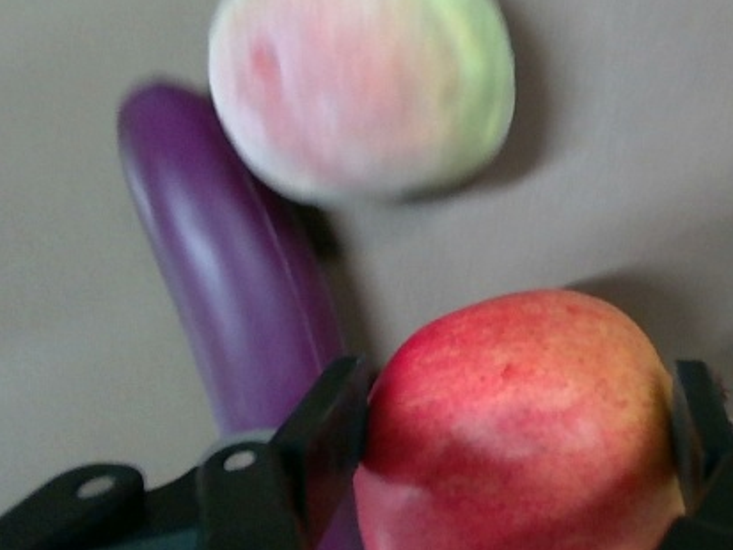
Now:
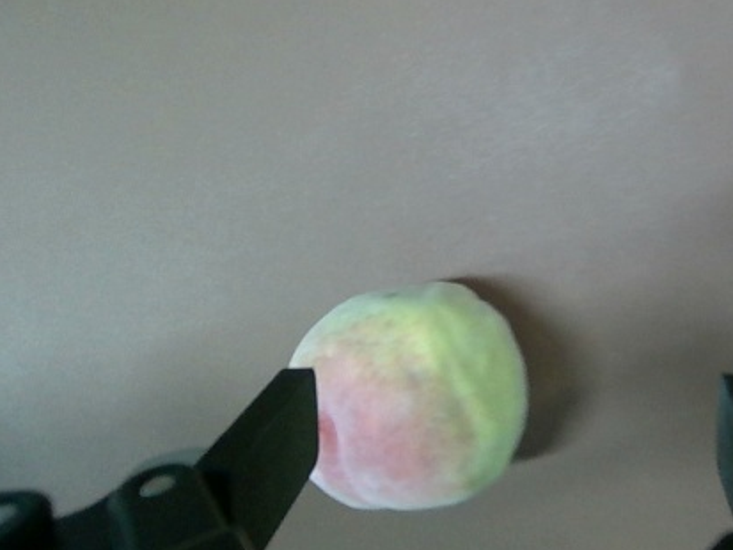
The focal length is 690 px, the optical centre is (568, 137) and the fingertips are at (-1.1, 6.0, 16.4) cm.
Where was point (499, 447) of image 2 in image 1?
[488, 96]
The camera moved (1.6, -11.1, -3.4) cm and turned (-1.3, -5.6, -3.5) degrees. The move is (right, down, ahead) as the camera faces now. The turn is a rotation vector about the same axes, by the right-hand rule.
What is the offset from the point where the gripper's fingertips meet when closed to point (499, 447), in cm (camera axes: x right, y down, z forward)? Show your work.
In image 1: (488, 96)
Lens distortion: small
Without the rotation = (488, 96) rotated by (1.3, 5.6, 3.5) degrees = (559, 78)
Shift in y = 78 - 447 = -369 px
Pixels from centre = 78 - 137 = -59 px
Depth = (focal length * move down - pixels from centre * move ahead) / shift = (690 * (-11.1) - (-59) * (-3.4)) / (-369) = (-7659 - 200.6) / (-369) = -7859.6 / (-369) = 21.3 cm
Right of the camera = (x - centre x) * depth / focal length = (499 - 568) * 21.3 / 690 = -2.1 cm
Down from the camera = (y - centre y) * depth / focal length = (447 - 137) * 21.3 / 690 = 9.6 cm
From the fingertips = (right, down, depth) - fingertips = (-2.1, 9.6, 21.3) - (-1.1, 6.0, 16.4) = (-1.0, 3.6, 4.9) cm
Would closing now pinch that exact spot? no
